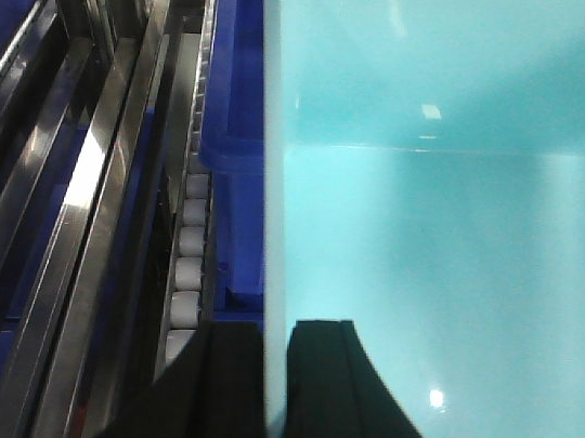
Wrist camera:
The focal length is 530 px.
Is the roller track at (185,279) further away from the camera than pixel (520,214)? Yes.
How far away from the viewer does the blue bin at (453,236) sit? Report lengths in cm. 22.7cm.
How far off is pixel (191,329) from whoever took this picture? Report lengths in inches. Roughly 18.6in.
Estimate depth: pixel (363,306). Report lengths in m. About 0.229m from the camera.
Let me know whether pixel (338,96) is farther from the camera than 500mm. No.
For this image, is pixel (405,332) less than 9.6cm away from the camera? No.
